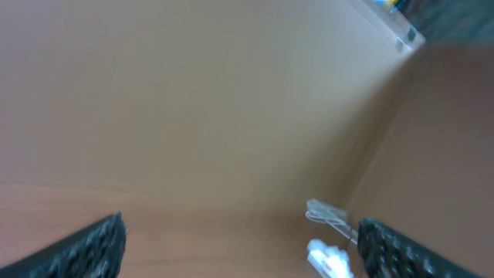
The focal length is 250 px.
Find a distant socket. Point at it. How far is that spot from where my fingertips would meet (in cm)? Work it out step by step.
Where the fingertips would meet: at (244, 228), depth ≈ 9.5 cm
Distant socket: at (332, 261), depth ≈ 64.0 cm
Forward = object depth - fingertip depth = 64.0 - 9.5 = 54.5 cm
Right of the fingertips ≈ 21.9 cm
Down from the fingertips ≈ 27.9 cm
Distance = √(forward² + right² + down²) = √(54.5² + 21.9² + 27.9²) = 65.0 cm
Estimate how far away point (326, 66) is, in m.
0.783
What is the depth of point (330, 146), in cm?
92.9
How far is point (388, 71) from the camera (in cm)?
92.8
